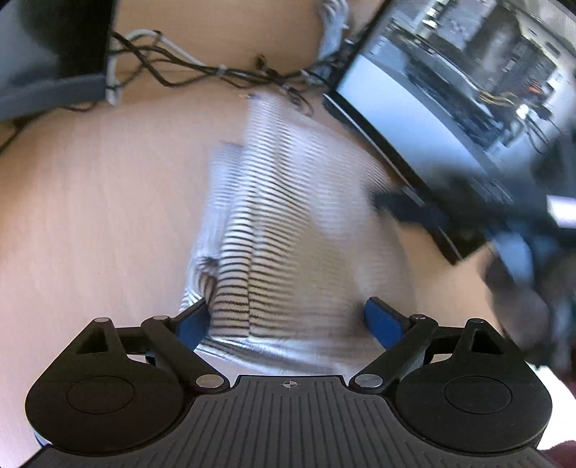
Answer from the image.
Question: i need the depth for the spot at pixel (425, 125)
Reply in plain English.
Answer: Measured from the camera, the spot at pixel (425, 125) is 30.5cm away.

Question: From the camera's point of view, is the spot at pixel (149, 368) or the spot at pixel (416, 161) farther away? Reply in plain English.
Answer: Comparing how far the spot at pixel (416, 161) and the spot at pixel (149, 368) are from the camera, the farther is the spot at pixel (416, 161).

Question: Estimate the camera's range to the spot at pixel (104, 251). Reply in plain English.
Answer: The spot at pixel (104, 251) appears at a camera distance of 15.4cm.

Question: Give me the depth of the spot at pixel (213, 46). Reply in plain English.
Answer: From where the picture was taken, the spot at pixel (213, 46) is about 30.0cm away.

Question: Depth of the spot at pixel (324, 46) from the viewer? Reply in plain English.
Answer: From the lens, the spot at pixel (324, 46) is about 37.6cm away.

Question: Camera-to-spot at pixel (148, 180) range? Reply in plain English.
Answer: Looking through the camera, the spot at pixel (148, 180) is about 20.0cm away.

Question: I'd like to know the distance between the spot at pixel (104, 251) and the spot at pixel (425, 125). Reply in plain English.
Answer: Straight-line distance, the spot at pixel (104, 251) to the spot at pixel (425, 125): 38.1cm.

